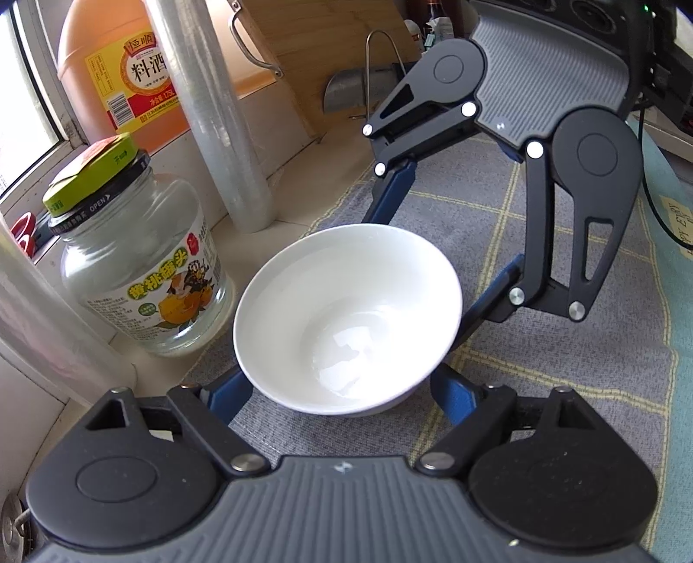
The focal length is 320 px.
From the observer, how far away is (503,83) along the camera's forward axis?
0.365ft

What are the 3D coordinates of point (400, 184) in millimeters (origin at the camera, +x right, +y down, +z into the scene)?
(32, -60, 172)

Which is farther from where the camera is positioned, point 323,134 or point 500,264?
point 323,134

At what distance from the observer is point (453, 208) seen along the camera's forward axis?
0.27m

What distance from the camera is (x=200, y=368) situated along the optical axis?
0.677ft

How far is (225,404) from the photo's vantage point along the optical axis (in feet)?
0.37

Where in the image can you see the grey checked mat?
(541, 390)

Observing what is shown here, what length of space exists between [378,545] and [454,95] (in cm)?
17.2

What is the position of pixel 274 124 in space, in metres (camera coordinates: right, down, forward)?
(-0.086, -0.208, 0.359)

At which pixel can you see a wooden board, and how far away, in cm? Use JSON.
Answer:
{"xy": [325, 48], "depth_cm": 29.1}

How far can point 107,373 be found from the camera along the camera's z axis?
0.18 m

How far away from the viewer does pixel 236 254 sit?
11.38 inches

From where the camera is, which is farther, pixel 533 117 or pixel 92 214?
pixel 92 214

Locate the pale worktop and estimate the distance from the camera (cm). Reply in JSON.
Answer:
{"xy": [302, 174], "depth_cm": 36.8}

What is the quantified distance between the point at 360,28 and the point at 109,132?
344 millimetres

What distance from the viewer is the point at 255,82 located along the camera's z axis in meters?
0.32

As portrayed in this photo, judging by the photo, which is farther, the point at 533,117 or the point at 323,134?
the point at 323,134

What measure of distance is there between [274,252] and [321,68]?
21.3 centimetres

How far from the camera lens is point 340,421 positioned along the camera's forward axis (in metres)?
0.17

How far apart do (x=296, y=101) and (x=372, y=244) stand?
0.20 m
